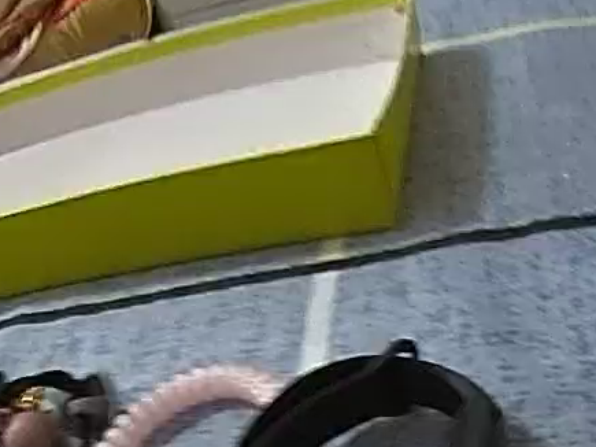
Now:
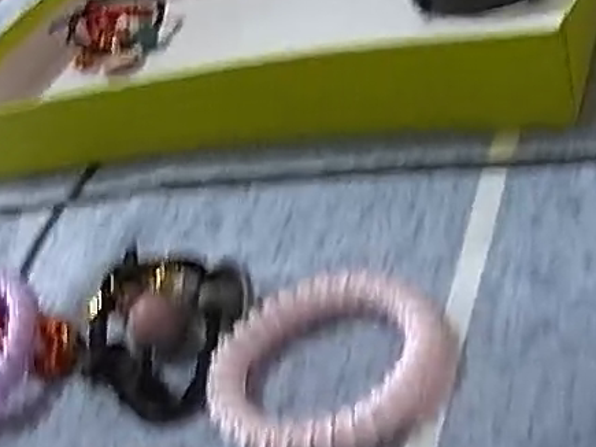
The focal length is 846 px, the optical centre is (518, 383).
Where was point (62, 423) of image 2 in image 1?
out of view
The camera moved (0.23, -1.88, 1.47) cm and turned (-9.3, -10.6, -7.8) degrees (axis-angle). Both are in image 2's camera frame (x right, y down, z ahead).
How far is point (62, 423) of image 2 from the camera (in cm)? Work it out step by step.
Match in image 1: out of view, so can't triangulate
Depth by eye ≈ 19.3 cm
